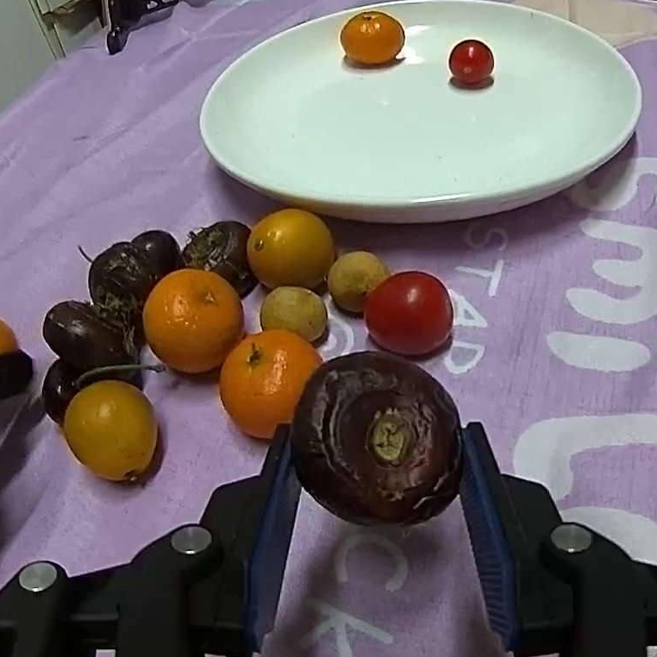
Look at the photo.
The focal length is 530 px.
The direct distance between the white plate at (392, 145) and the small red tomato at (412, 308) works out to 134 mm.
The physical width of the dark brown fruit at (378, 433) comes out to 36 mm.
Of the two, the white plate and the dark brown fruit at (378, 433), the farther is the white plate.
